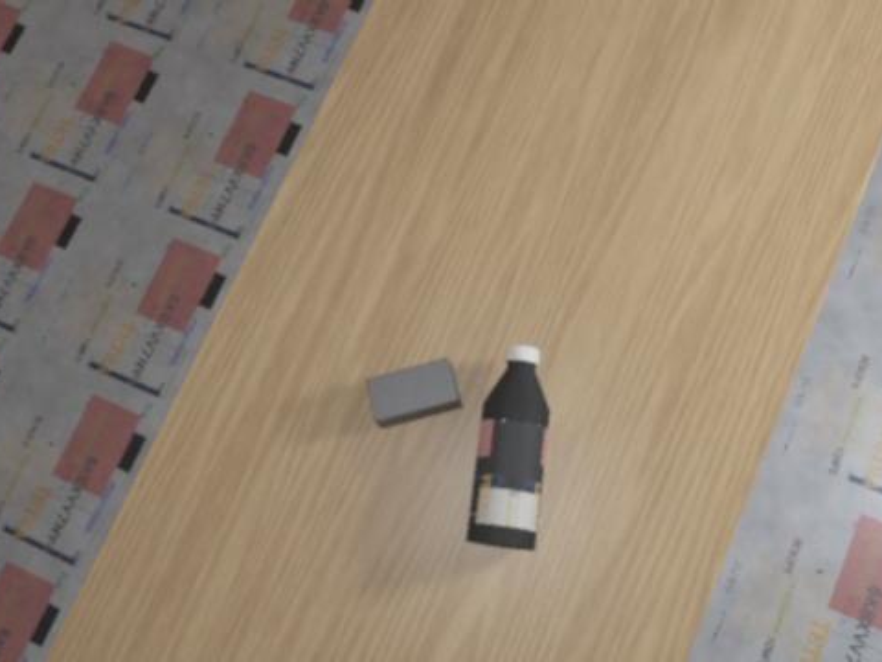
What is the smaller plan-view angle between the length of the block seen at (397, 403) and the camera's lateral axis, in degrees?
Roughly 13°.

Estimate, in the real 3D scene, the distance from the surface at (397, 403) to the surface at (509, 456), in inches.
Roughly 4.7 inches.

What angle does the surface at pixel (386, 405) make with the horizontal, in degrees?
Roughly 0°.

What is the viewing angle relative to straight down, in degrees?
Roughly 18°.

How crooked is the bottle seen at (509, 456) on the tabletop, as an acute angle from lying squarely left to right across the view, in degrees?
Roughly 82°.

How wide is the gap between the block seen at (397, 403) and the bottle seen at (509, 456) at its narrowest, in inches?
Roughly 0.9 inches.

